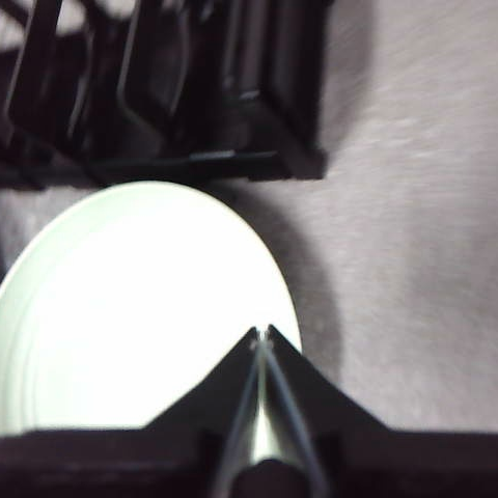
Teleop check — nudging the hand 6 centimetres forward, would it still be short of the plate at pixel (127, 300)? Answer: yes
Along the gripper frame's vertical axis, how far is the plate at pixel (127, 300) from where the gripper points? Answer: down 5.1 centimetres
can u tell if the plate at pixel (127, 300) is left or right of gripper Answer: left
